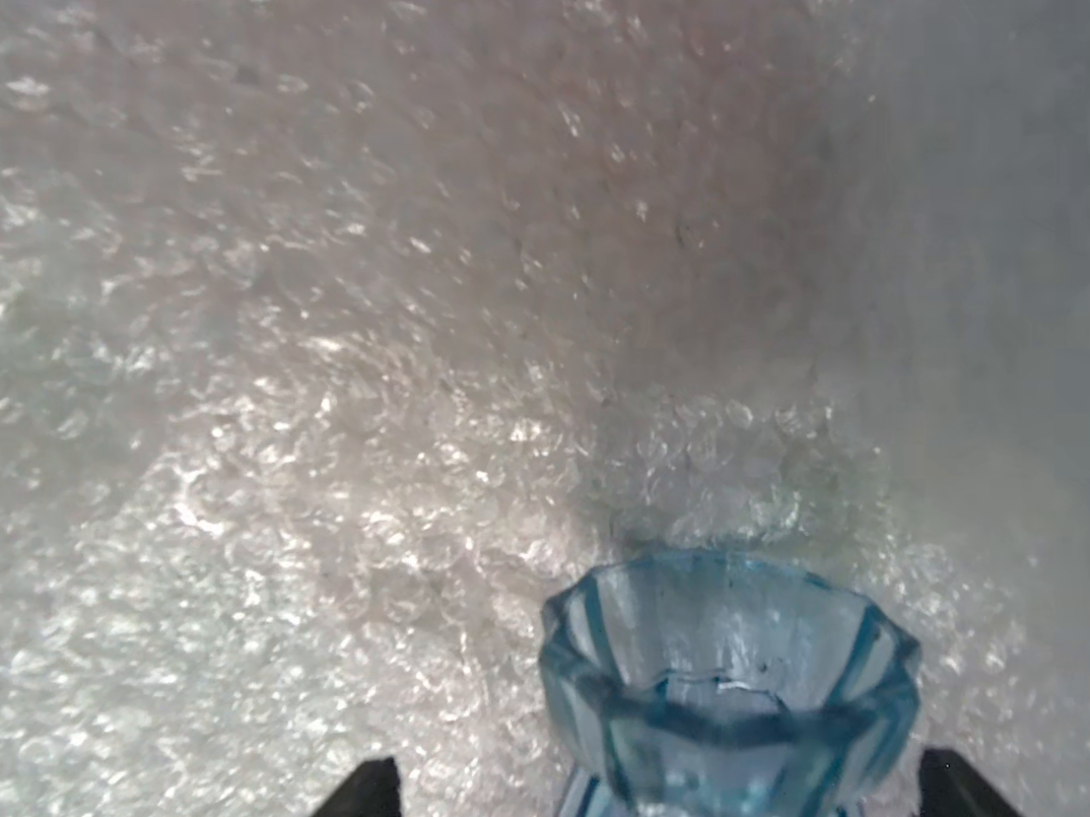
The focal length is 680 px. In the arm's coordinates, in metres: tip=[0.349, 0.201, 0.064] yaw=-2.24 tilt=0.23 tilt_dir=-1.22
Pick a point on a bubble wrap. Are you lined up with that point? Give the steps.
Bubble wrap: pixel (344, 197)
Going straight down, the gripper lands at: (615, 586)
Gap right in the picture: about -0.045 m
Gap up in the picture: about 0.073 m
Picture right, in the arm's axes = (cos(yaw), sin(yaw)) = (cos(-2.24), sin(-2.24)) = (-0.620, -0.784)
Picture up, in the arm's axes = (-sin(yaw), cos(yaw)) = (0.784, -0.620)
Move = gap right * picture right + gap up * picture up = -0.045 * (-0.620, -0.784) + 0.073 * (0.784, -0.620) = (0.085, -0.010) m
New position = tip + move = (0.349, 0.201) + (0.085, -0.010) = (0.434, 0.191) m
Length of the move = sqrt(0.085^2 + (-0.010)^2) = 0.086 m
Lined up (within 0.02 m)? 0.086 >= 0.02, so no
